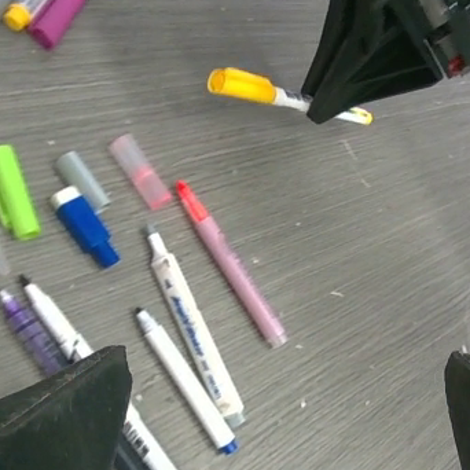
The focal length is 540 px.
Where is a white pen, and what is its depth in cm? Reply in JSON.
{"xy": [173, 285], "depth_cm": 26.9}
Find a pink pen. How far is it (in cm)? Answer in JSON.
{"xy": [209, 232], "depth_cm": 29.1}
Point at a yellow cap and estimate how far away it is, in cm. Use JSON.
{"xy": [228, 81], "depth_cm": 27.1}
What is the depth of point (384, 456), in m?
0.33
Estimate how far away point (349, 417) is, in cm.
32.4
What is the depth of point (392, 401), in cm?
34.8
